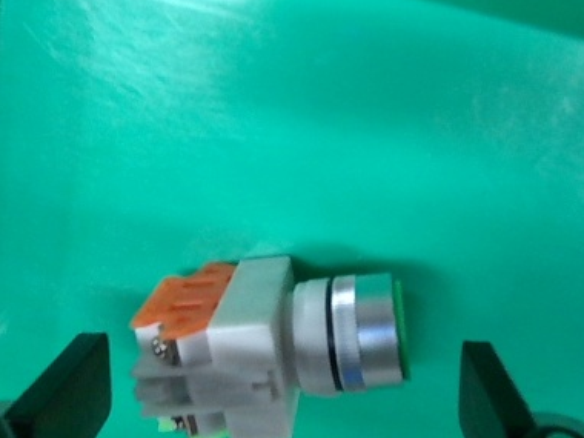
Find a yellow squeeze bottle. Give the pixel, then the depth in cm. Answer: No yellow squeeze bottle in view, so I can't say.
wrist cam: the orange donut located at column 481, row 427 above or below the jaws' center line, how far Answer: I can't spot any orange donut.
